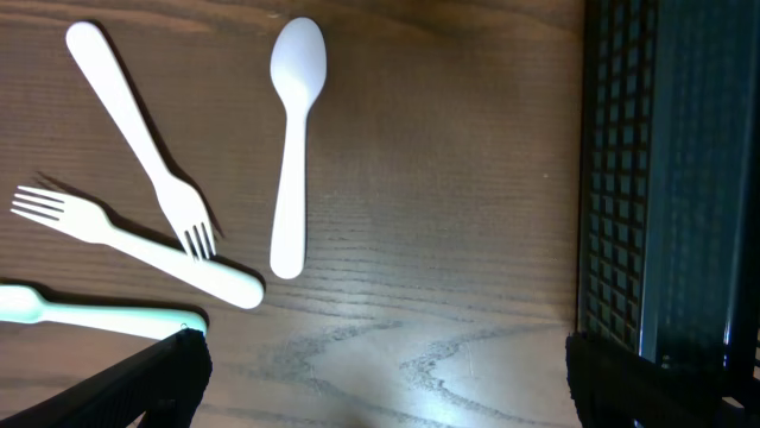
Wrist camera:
If the arm jogs its gripper a bit to the right in the camera image, does that move it away from or toward the pale handle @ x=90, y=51? Return JSON.
Answer: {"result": "away from"}
If the gripper's lateral error is its position minus the pale handle's, with leftward positive in the camera view, is that error positive or negative? Return JSON.
Answer: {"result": "negative"}
